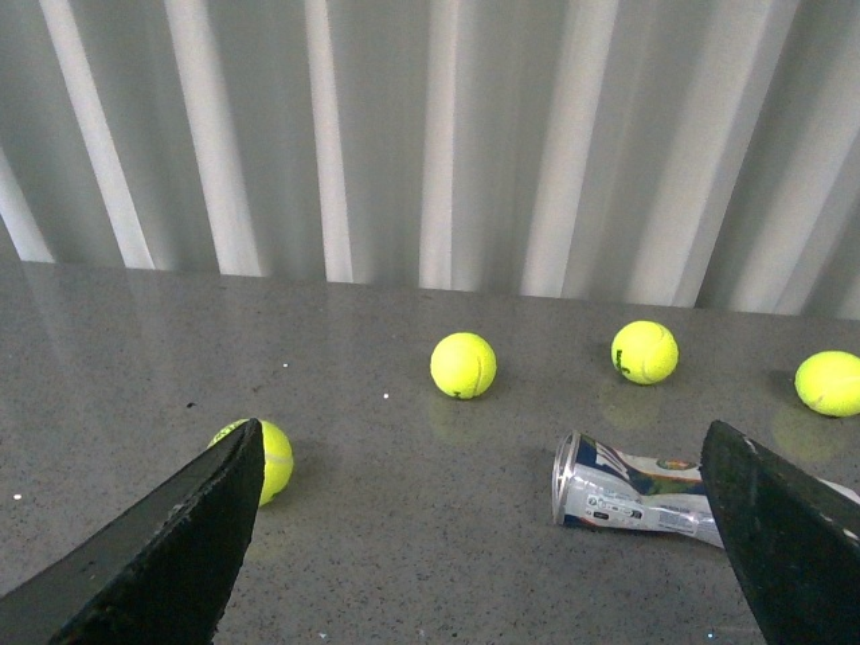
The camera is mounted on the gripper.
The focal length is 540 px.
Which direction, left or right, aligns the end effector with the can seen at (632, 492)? right
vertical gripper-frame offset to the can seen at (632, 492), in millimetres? 226mm down
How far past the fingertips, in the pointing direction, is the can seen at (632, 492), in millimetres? 199mm
